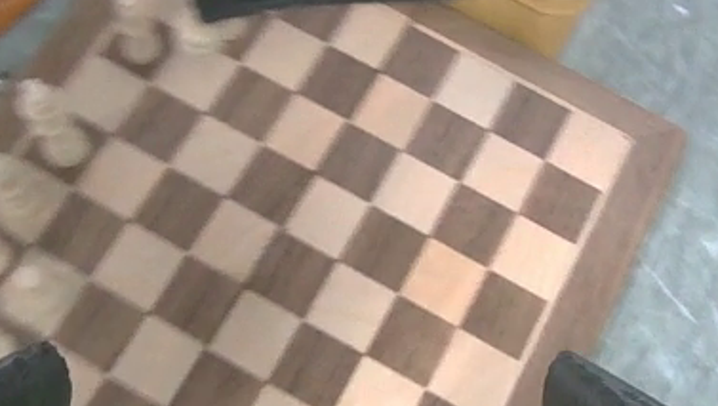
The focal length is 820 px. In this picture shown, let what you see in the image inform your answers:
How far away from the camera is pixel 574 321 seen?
1.190 feet

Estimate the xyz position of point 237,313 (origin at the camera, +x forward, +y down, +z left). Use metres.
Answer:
(0.347, 0.047, 0.052)

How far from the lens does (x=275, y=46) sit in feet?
1.305

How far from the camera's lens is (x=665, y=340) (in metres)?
0.390

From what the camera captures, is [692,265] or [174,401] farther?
[692,265]

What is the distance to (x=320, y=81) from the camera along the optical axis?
1.289ft

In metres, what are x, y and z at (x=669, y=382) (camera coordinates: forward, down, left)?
(0.382, 0.084, -0.145)

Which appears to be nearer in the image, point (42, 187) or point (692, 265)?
point (42, 187)

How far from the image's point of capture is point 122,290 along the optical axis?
346 millimetres

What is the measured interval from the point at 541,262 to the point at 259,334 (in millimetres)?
130

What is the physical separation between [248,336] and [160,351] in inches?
1.45

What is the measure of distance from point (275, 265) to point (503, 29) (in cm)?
16.7

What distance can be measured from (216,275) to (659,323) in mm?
210

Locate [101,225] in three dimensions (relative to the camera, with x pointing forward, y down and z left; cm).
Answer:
(35.6, 1.0, 11.2)

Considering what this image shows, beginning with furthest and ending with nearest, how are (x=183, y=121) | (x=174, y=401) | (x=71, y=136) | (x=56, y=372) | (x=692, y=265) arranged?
(x=692, y=265), (x=183, y=121), (x=71, y=136), (x=174, y=401), (x=56, y=372)

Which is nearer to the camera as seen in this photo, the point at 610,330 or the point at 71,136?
the point at 71,136

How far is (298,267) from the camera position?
357 millimetres

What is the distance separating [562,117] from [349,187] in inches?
4.33

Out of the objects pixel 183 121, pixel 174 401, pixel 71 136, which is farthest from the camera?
pixel 183 121

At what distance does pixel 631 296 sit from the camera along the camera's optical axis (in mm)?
396

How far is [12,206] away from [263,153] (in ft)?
0.363

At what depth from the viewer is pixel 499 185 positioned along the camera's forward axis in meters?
0.382

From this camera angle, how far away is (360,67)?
0.398 m
